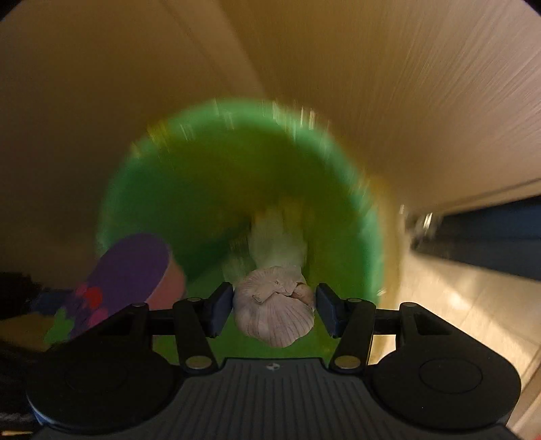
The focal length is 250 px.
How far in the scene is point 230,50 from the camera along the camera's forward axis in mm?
243

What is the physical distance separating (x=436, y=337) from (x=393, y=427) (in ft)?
0.117

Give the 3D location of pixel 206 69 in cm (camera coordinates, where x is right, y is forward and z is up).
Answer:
(-7.5, 24.3, 17.9)

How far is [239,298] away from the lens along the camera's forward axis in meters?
0.118

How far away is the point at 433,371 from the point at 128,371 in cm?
7.3

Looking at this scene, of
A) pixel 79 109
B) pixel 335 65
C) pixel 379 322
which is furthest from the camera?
pixel 335 65

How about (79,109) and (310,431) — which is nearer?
(310,431)

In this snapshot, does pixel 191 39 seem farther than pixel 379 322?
Yes

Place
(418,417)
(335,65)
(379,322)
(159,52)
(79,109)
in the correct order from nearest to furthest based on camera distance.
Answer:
(418,417) → (379,322) → (79,109) → (159,52) → (335,65)

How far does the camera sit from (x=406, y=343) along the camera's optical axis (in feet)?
0.196

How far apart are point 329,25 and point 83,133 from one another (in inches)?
9.90

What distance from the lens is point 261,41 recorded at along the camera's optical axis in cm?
23.0

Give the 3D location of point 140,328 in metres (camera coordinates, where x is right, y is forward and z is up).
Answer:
(-0.042, 0.068, -0.032)

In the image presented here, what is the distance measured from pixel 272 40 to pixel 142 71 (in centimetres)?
14.2

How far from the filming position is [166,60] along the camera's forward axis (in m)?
0.198

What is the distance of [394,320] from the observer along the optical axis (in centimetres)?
8.1

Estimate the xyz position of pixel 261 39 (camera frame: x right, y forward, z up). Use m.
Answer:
(-0.012, 0.227, 0.209)

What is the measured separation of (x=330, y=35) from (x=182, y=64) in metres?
0.155

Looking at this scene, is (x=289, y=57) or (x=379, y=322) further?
(x=289, y=57)

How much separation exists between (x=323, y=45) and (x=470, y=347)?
0.266 metres

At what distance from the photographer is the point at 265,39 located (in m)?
0.226

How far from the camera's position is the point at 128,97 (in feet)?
0.633

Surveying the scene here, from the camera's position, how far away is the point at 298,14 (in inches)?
7.03
